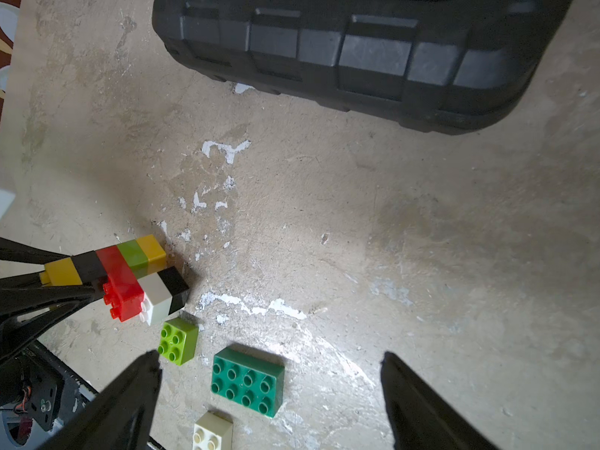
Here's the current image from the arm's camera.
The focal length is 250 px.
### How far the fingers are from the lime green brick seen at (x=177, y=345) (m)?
That's about 0.19 m.

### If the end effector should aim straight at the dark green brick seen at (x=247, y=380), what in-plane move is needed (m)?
0.02 m left and 0.12 m down to line up with the dark green brick seen at (x=247, y=380).

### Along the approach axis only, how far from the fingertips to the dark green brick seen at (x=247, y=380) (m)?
Estimated 0.08 m.

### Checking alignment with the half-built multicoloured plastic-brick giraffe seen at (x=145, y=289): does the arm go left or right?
Left, no doubt.

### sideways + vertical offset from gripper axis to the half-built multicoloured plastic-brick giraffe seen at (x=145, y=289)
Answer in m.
In the end effector's frame, pointing the fingers straight at the half-built multicoloured plastic-brick giraffe seen at (x=145, y=289) calls for a shift of 0.11 m left and 0.07 m down.

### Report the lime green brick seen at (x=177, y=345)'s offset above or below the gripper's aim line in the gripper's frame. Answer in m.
The gripper's vertical error to the lime green brick seen at (x=177, y=345), expressed in its own frame, is 0.13 m down.

